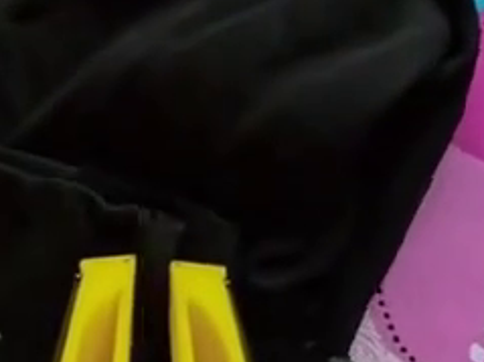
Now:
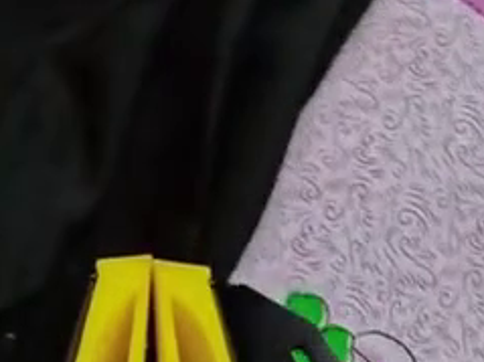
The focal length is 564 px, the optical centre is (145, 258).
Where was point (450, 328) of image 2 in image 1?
out of view
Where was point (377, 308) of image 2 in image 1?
out of view
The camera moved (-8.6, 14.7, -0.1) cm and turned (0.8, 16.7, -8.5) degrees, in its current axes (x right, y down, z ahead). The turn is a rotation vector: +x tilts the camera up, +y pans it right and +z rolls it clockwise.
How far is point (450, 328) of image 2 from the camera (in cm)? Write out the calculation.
Match in image 1: out of view, so can't triangulate
Estimated depth ≈ 17.9 cm
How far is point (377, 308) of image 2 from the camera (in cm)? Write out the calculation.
Match in image 1: out of view, so can't triangulate
Estimated depth ≈ 18.5 cm
